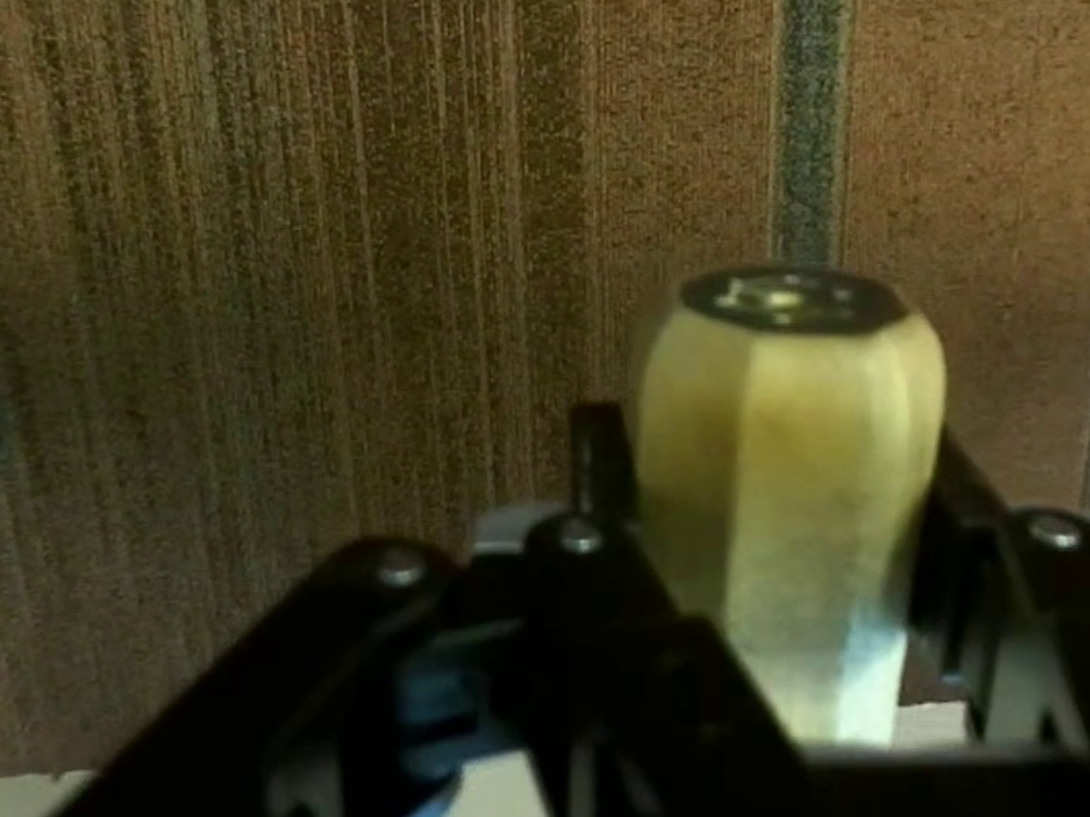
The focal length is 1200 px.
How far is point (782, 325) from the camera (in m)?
0.128
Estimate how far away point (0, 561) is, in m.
1.051
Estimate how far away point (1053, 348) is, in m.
1.098
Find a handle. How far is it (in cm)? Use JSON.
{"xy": [799, 458], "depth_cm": 12.9}
